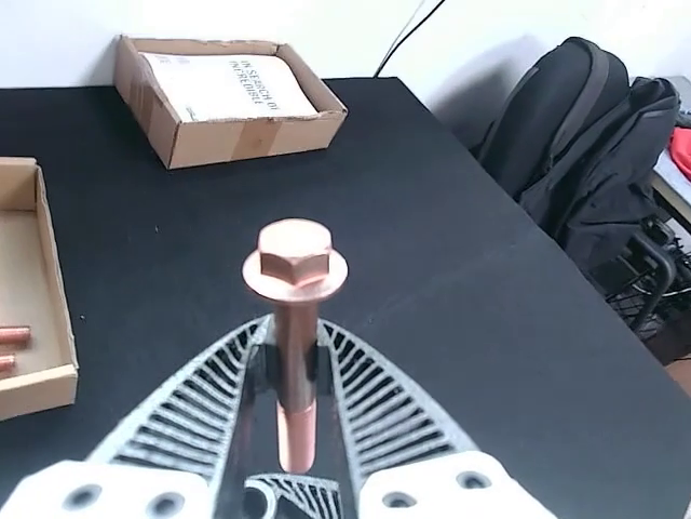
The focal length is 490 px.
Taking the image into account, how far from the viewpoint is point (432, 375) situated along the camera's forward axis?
0.41 m

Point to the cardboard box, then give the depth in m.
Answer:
(43, 323), 0.286 m

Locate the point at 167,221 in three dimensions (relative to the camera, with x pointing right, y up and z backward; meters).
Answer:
(-0.130, 0.025, -0.382)

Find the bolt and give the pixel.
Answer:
(295,260)

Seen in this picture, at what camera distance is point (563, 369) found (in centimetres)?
49.9

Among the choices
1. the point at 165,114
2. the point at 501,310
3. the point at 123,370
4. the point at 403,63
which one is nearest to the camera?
the point at 123,370

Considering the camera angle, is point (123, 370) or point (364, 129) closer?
point (123, 370)

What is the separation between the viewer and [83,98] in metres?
0.42

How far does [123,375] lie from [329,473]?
0.14 m

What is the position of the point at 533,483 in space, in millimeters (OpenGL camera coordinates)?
(158, -183, -391)

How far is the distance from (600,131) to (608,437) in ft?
1.94

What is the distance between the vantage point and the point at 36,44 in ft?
1.28

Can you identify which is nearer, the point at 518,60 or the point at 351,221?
the point at 351,221

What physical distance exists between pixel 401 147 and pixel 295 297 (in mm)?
553

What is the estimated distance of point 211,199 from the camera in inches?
16.45

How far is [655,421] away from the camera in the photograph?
1.699 feet

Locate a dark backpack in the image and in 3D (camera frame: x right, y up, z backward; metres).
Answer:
[583,141], at (0.434, 0.195, -0.862)

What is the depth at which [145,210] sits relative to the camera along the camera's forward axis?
37.7 cm

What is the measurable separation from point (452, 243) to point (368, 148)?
0.499 feet

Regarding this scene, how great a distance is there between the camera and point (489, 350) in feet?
1.53
